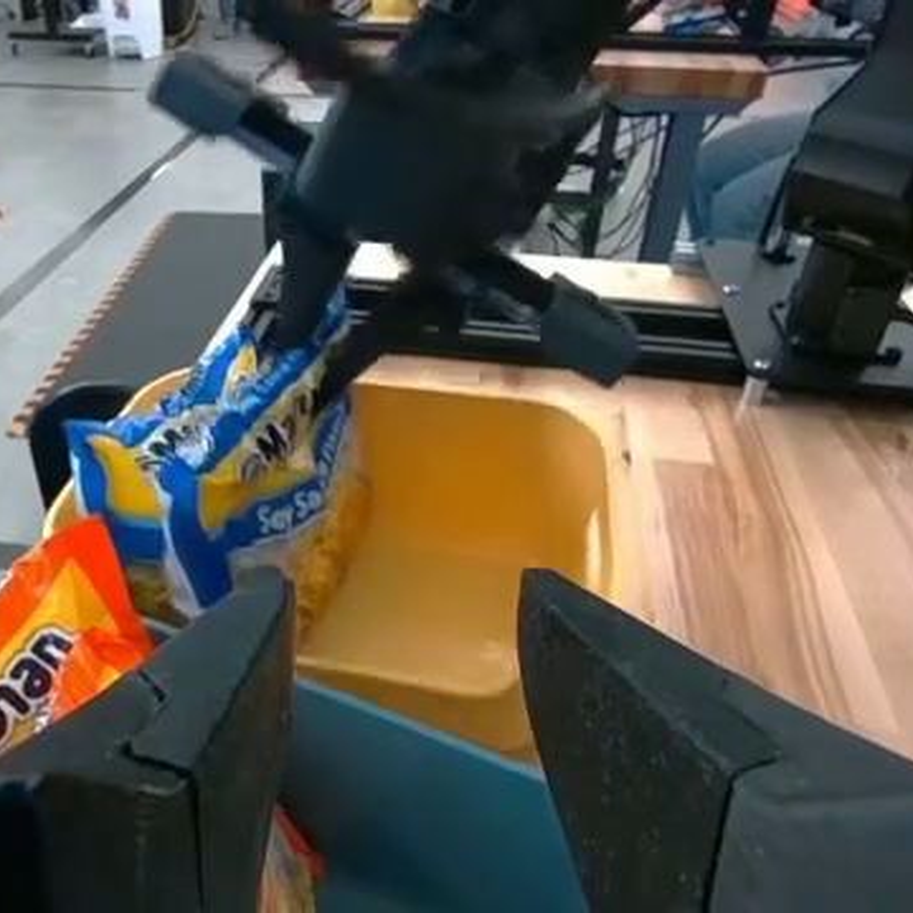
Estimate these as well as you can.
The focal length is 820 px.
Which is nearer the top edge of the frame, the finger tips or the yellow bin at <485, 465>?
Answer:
the yellow bin at <485, 465>
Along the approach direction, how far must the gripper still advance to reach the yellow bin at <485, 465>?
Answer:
roughly 26.4 cm
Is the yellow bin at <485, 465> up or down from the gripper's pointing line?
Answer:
down
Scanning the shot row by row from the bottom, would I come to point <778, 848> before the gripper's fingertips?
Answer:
yes
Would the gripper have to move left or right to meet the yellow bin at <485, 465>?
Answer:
right
